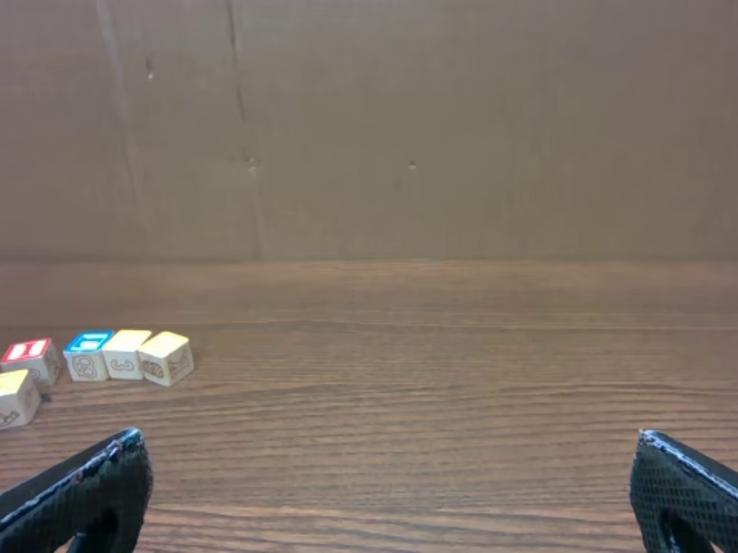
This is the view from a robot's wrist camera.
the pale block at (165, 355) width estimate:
4 centimetres.
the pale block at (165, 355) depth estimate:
40 centimetres.
